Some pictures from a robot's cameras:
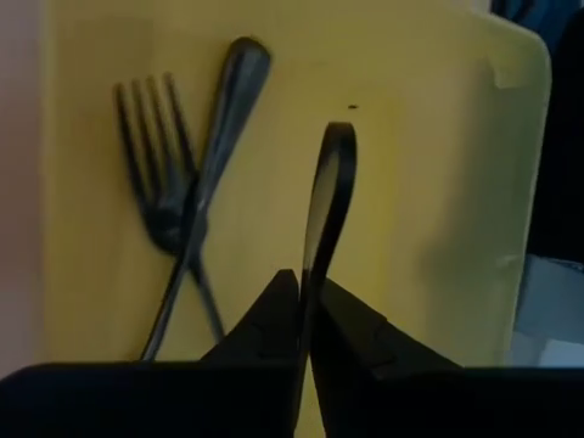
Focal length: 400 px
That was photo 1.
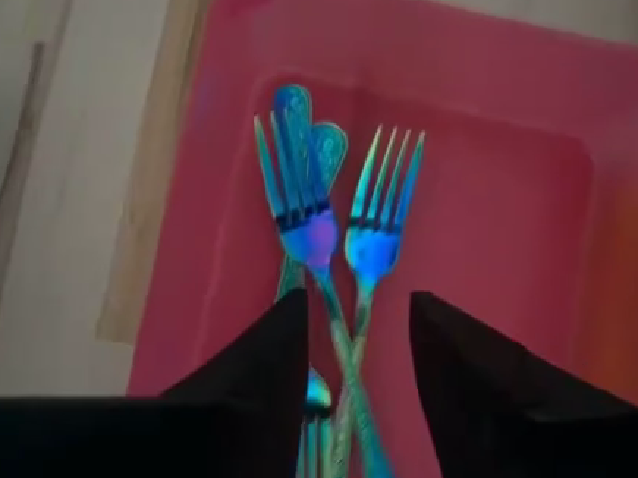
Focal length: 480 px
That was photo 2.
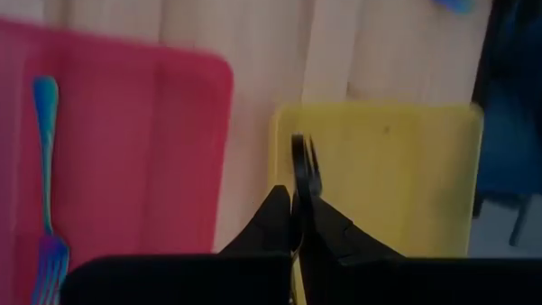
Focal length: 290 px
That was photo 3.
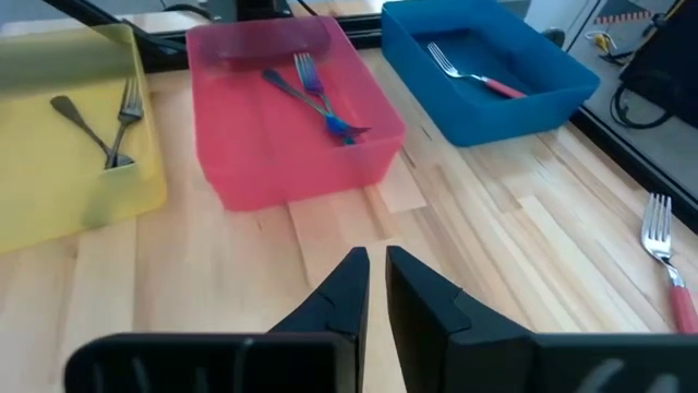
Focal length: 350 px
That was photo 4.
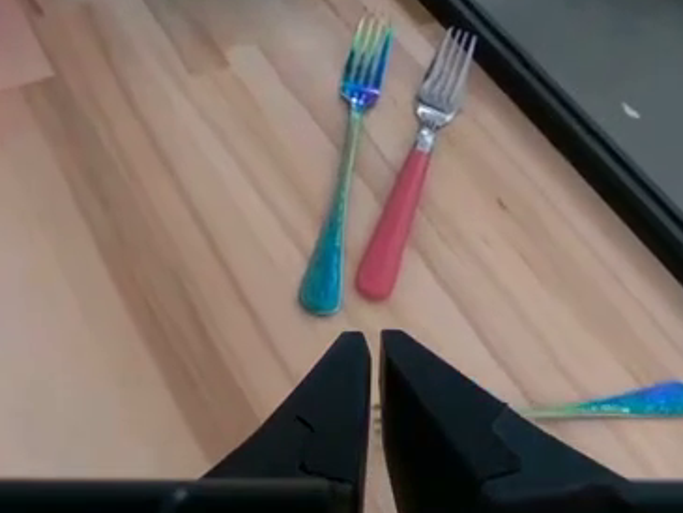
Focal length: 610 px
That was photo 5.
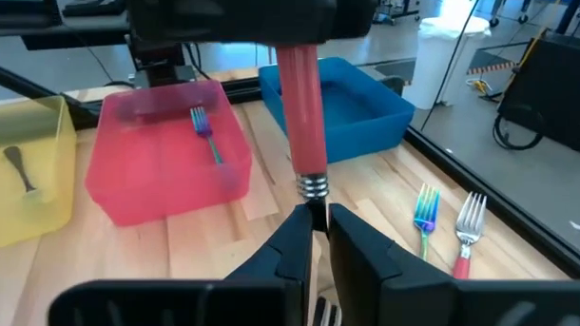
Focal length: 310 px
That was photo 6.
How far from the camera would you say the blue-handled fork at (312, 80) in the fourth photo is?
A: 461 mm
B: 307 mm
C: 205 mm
A: 461 mm
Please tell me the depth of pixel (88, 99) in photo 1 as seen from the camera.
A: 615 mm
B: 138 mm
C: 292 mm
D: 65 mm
B: 138 mm
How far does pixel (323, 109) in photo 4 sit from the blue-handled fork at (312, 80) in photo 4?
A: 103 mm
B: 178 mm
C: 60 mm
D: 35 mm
C: 60 mm
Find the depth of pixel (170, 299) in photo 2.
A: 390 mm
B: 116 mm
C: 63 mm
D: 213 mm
D: 213 mm
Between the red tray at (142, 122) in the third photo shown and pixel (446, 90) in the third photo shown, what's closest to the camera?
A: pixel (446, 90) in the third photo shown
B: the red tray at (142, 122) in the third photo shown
B: the red tray at (142, 122) in the third photo shown
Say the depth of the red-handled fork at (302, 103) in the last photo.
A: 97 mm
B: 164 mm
A: 97 mm
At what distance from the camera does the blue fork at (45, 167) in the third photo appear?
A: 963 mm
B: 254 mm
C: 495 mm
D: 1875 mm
B: 254 mm
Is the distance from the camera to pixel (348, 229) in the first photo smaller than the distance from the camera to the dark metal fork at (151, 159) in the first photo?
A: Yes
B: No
B: No
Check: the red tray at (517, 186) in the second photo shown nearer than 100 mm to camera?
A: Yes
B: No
B: No
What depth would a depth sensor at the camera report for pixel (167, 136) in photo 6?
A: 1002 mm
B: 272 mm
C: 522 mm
C: 522 mm
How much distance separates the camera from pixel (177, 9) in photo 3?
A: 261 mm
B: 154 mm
A: 261 mm
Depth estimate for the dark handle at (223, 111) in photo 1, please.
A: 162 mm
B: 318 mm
A: 162 mm
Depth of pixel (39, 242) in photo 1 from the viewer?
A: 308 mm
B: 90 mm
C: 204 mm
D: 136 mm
D: 136 mm
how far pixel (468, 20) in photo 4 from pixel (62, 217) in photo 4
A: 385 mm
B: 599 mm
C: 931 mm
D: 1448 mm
B: 599 mm
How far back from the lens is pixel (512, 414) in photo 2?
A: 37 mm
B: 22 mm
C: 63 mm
C: 63 mm
